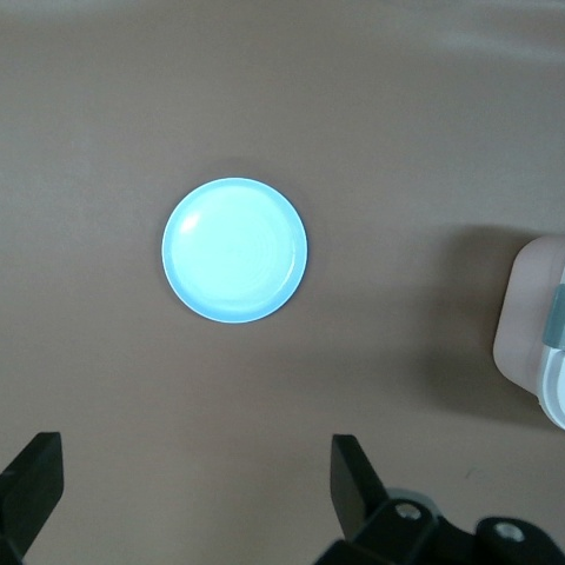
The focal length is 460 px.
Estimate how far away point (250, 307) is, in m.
0.60
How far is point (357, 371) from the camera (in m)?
0.62
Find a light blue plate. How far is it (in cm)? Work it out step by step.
Location: (236, 241)
Edge pixels: (234, 178), (234, 323)
Size in the image = 323 - 178 = 145 px
True size: about 18.7 cm
Depth = focal length * true size / size in the image = 460 * 18.7 / 145 = 59.3 cm
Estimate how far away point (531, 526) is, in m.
0.10
